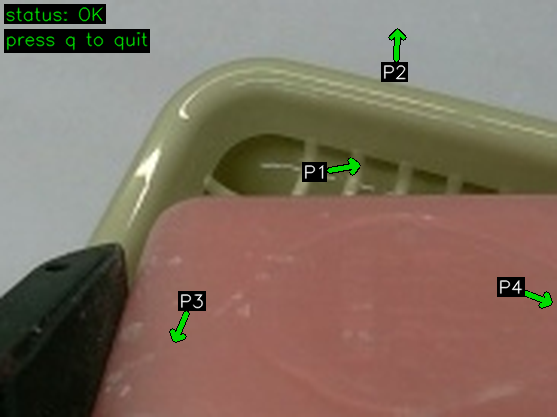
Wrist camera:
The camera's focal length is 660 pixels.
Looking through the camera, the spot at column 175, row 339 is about 78 mm away.
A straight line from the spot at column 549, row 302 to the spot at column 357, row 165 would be 63 mm long.
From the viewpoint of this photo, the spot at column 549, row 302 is 76 mm away.
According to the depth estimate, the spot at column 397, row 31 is 171 mm from the camera.
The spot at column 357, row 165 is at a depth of 133 mm.
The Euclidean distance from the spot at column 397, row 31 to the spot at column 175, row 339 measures 119 mm.
